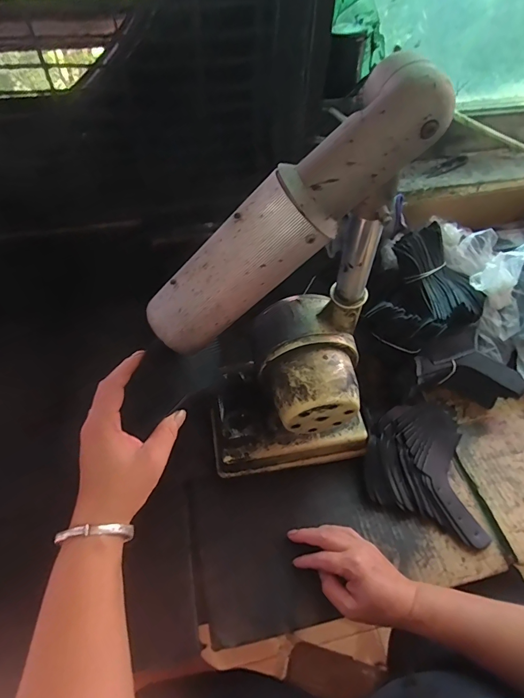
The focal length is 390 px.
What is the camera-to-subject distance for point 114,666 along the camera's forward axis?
0.891 ft

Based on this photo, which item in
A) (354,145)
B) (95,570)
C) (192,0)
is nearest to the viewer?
(354,145)

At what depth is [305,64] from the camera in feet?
1.535

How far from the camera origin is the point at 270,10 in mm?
420

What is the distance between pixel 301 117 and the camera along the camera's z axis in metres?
0.516

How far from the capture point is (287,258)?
28.4 cm

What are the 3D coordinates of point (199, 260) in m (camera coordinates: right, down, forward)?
(-0.049, -0.069, 0.305)

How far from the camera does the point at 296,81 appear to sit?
47.8cm

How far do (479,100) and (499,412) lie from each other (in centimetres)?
56.0

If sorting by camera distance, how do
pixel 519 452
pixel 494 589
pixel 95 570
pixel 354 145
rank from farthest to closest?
pixel 519 452 → pixel 494 589 → pixel 95 570 → pixel 354 145

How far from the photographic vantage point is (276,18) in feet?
1.394

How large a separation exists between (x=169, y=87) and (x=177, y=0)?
3.36 inches

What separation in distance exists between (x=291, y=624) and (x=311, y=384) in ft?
0.931

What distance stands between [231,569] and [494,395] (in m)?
0.456

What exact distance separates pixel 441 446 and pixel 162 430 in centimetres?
41.7

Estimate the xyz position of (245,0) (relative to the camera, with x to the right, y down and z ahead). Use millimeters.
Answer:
(-18, -371, 416)

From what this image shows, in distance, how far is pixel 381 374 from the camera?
66.5 cm

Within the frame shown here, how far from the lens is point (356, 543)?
1.530 feet

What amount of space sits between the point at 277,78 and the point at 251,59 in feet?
0.119

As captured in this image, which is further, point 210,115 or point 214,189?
point 214,189

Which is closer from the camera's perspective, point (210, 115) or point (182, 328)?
point (182, 328)

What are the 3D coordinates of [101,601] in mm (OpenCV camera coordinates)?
(-115, 181, 279)

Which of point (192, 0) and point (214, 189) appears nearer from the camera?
point (192, 0)
